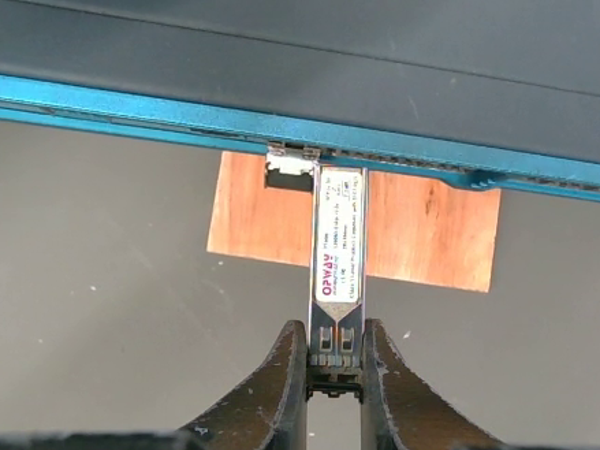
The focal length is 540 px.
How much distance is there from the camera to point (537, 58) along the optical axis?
0.400ft

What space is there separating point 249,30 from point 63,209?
0.332 m

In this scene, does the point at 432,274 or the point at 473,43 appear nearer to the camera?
the point at 473,43

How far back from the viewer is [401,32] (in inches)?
4.76

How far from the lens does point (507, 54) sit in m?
0.122

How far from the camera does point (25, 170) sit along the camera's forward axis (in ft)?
1.345

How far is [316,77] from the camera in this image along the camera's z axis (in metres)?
0.120

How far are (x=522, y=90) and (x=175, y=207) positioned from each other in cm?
32.6

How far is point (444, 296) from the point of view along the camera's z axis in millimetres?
420

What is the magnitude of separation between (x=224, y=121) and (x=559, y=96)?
0.253 ft

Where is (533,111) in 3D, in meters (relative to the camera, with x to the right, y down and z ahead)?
(0.054, -0.026, 0.121)

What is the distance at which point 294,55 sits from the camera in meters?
0.120

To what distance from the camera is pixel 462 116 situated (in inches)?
4.75

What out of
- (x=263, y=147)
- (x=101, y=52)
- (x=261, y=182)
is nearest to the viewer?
(x=101, y=52)

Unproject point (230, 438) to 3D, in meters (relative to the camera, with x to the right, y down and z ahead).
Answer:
(-0.009, 0.029, 0.072)

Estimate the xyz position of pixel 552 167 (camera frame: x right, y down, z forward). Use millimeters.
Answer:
(59, -14, 121)

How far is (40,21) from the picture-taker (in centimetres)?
11.8

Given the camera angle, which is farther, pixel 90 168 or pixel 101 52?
pixel 90 168

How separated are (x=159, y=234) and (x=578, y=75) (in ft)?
1.110

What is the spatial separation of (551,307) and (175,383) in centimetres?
30.7

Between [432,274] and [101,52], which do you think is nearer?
[101,52]

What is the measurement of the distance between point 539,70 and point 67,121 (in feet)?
0.405

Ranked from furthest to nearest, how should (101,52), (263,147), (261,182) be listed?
(261,182) > (263,147) > (101,52)
